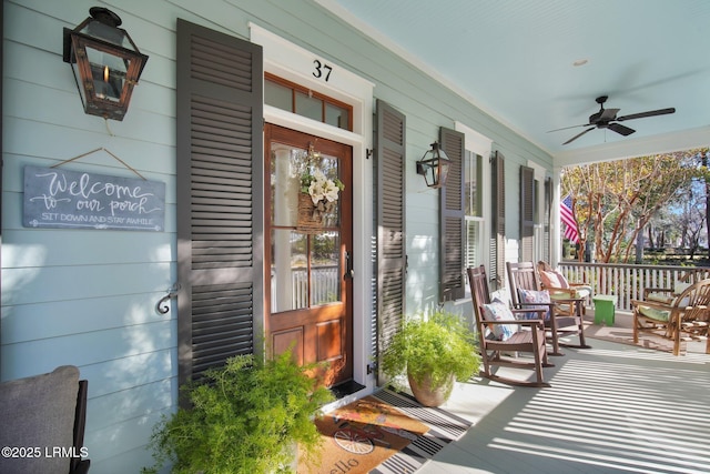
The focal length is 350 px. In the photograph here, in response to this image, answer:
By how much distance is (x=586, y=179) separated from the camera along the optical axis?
9812 mm

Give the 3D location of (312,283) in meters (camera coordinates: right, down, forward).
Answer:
(-0.33, 0.36, 2.68)

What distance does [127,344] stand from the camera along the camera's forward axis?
165 cm

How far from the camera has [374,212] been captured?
9.53 feet

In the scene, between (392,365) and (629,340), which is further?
(629,340)

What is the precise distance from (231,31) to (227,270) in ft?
4.52

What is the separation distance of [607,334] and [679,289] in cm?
122

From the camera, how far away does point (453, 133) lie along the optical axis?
12.7ft

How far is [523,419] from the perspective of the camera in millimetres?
2574

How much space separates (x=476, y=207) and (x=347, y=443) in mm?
3438

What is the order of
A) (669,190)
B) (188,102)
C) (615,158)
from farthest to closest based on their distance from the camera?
1. (669,190)
2. (615,158)
3. (188,102)

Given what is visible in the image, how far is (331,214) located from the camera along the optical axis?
9.11 feet

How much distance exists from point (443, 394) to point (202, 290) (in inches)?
77.0

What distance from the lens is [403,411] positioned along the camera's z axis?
2.65 metres

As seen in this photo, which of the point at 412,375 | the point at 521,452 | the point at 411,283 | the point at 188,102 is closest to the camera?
the point at 188,102

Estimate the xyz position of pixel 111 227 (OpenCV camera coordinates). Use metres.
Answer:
(-1.12, -0.05, 1.59)

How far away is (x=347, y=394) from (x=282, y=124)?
82.6 inches

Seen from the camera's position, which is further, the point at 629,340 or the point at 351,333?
the point at 629,340

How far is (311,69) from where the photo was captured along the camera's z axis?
2449mm

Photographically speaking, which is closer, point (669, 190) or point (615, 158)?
point (615, 158)

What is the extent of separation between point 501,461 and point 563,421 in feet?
2.53

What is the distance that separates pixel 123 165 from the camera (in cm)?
164

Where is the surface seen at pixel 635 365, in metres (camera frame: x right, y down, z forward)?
(2.97, 1.36, 3.68)
